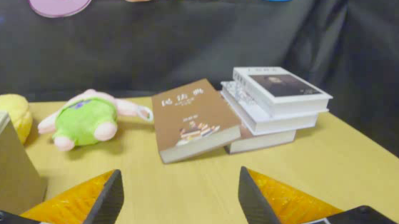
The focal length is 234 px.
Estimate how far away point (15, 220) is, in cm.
6.1
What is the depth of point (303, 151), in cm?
45.0
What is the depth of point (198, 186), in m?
0.369
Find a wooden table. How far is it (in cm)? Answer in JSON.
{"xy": [178, 220], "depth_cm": 29.7}
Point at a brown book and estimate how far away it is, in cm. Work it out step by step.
Position in the image: (193, 120)
Edge pixels: (155, 132), (231, 106)
Span in pixels = √((231 − 155)² + (132 − 106)²) = 80 px
Physical span ≈ 17.7 cm
Distance = focal length × physical span / span in pixels = 234 × 17.7 / 80 = 51.8 cm
